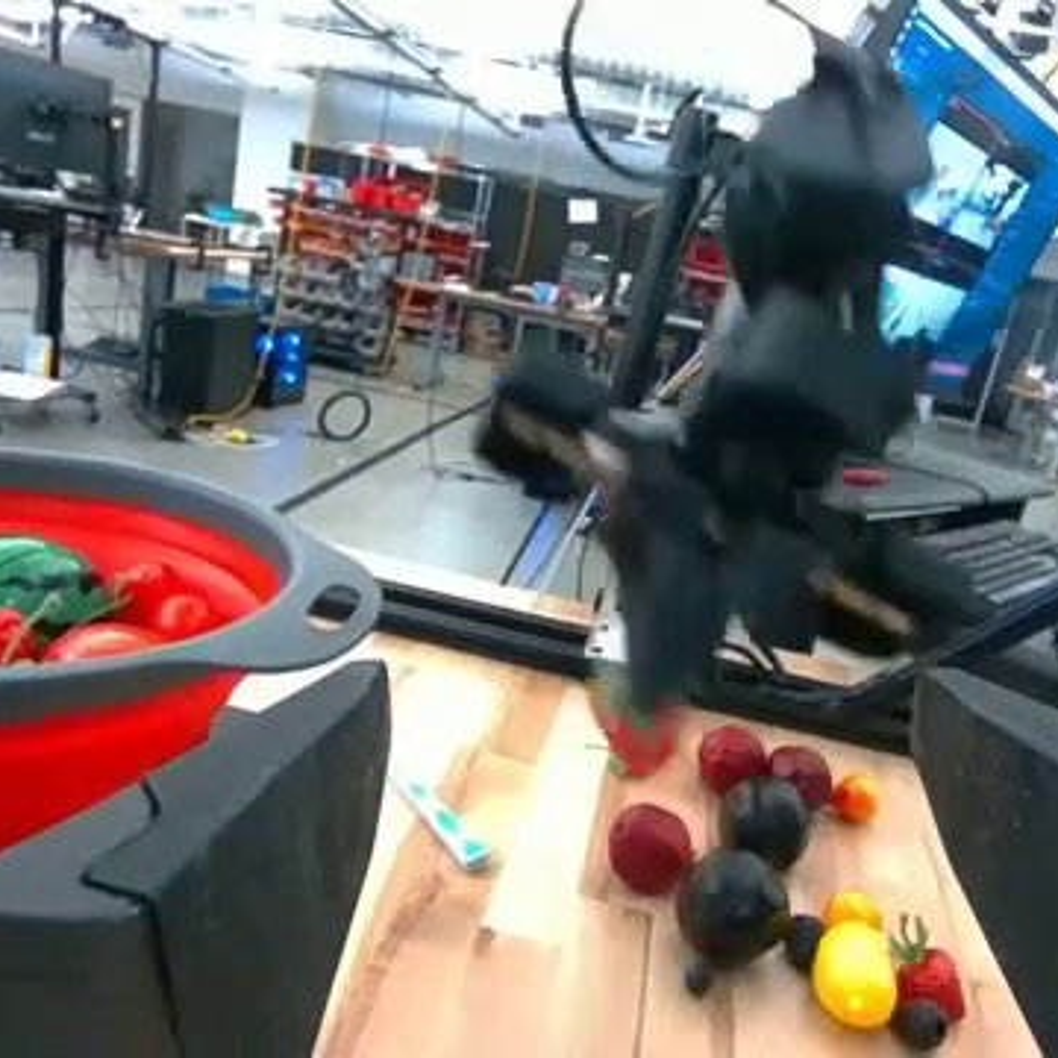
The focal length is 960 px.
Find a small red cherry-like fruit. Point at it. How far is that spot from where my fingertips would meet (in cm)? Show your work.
Where the fingertips would meet: at (658, 704), depth ≈ 11.0 cm
Small red cherry-like fruit: at (650, 839), depth ≈ 53.8 cm
Ahead = object depth − fingertip depth = 53.8 − 11.0 = 42.8 cm
Right of the fingertips ≈ 3.6 cm
Down from the fingertips ≈ 15.1 cm
Total distance = √(ahead² + right² + down²) = √(42.8² + 3.6² + 15.1²) = 45.5 cm
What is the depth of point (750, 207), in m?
0.32
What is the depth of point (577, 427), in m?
0.33
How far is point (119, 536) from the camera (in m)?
0.37
